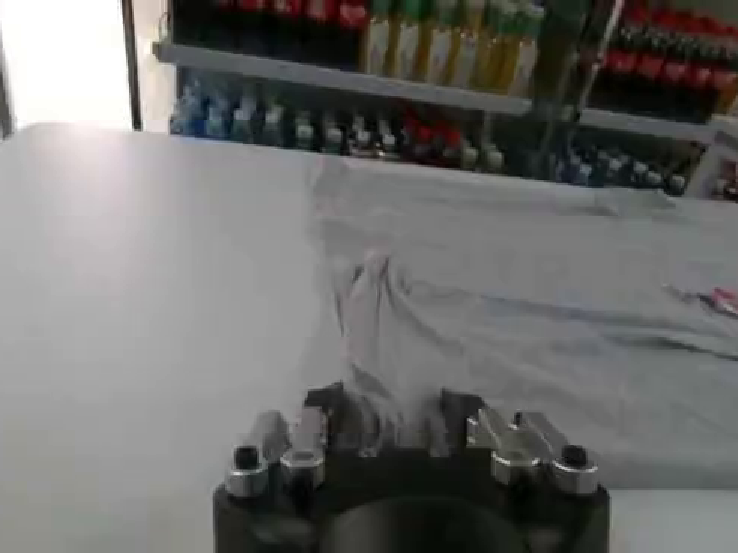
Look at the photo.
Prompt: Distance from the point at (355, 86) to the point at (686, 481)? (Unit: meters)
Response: Approximately 1.107 m.

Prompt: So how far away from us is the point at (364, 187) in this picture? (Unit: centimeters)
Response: Approximately 45.0 cm.

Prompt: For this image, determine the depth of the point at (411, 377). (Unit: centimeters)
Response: Approximately 24.6 cm.

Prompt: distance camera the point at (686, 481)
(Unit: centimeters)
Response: Approximately 22.8 cm.

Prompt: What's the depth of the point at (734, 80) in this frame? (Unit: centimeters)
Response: Approximately 127.9 cm.

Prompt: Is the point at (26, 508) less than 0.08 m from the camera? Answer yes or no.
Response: No.

